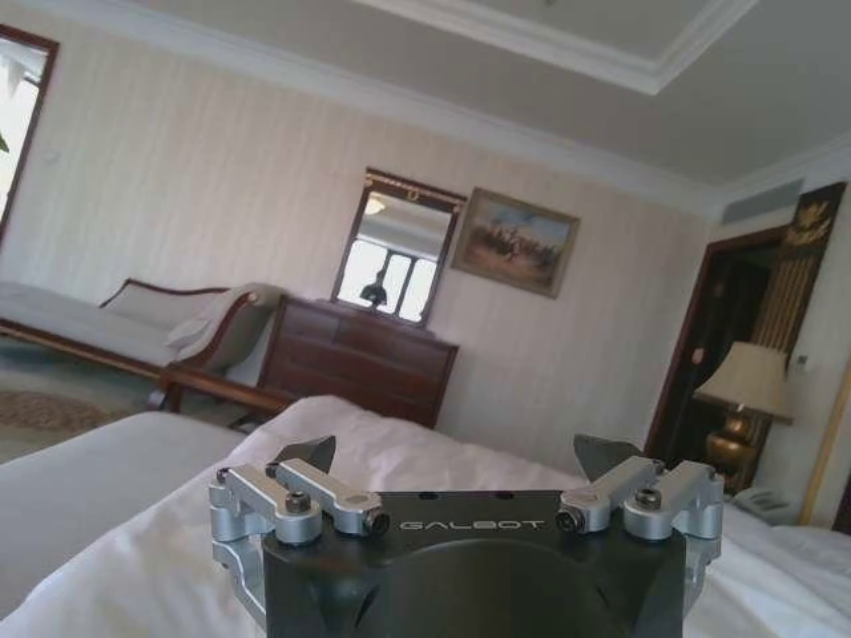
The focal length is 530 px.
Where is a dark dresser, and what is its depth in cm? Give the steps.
Position in the image: (386, 366)
Opposite edges: (271, 340), (445, 386)
Apparent span = √((445 − 271)² + (386 − 340)²) = 180 px
True span ≈ 112.3 cm
Distance from the camera = focal length × true span / apparent span = 530 × 112.3 / 180 = 330.7 cm
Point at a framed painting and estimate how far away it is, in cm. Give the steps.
Position in the image: (515, 242)
Opposite edges: (463, 226), (568, 258)
Apparent span = √((568 − 463)² + (258 − 226)²) = 110 px
True span ≈ 79.2 cm
Distance from the camera = focal length × true span / apparent span = 530 × 79.2 / 110 = 381.6 cm
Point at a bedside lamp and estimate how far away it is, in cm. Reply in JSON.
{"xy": [749, 384], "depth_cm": 243.2}
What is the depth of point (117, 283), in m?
3.656
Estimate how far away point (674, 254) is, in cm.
378.9
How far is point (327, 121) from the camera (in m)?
3.681
